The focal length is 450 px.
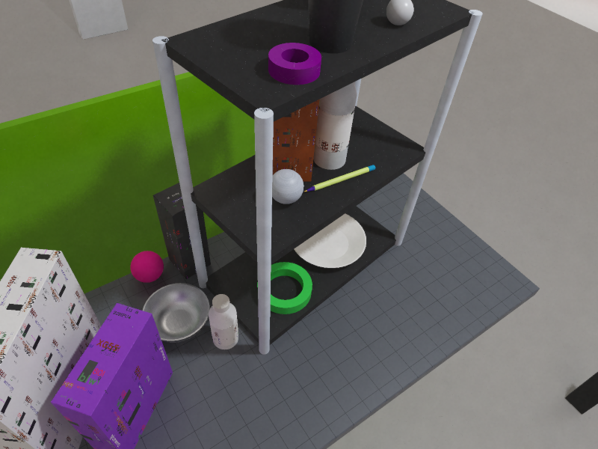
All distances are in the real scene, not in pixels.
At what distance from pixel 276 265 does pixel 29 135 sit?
0.561 metres

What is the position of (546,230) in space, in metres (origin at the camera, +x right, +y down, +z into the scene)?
(1.289, 0.033, 2.374)

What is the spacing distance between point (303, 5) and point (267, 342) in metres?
0.568

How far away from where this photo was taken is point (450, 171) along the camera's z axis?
2.647m

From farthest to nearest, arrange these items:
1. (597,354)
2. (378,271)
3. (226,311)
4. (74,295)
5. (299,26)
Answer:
(597,354) > (378,271) > (226,311) > (74,295) > (299,26)

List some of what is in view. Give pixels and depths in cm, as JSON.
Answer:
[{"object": "ball", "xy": [399, 11], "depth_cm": 60.6}, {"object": "pen", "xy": [341, 178], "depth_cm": 79.1}, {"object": "box", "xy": [116, 381], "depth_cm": 62.5}]

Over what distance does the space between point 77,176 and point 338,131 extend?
0.635 metres

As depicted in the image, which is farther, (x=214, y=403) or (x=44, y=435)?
(x=214, y=403)

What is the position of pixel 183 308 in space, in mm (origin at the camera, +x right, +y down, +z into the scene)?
(-234, 170, 922)

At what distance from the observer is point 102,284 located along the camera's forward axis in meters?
1.304

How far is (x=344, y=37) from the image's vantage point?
55.6 centimetres

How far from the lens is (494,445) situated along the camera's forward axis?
1646 mm

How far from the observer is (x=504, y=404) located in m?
1.749

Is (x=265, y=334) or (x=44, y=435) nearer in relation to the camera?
(x=44, y=435)

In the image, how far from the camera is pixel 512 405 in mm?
1749

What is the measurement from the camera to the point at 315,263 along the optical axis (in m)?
0.971

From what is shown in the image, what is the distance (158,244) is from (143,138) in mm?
375

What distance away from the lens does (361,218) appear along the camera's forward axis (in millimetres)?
1098
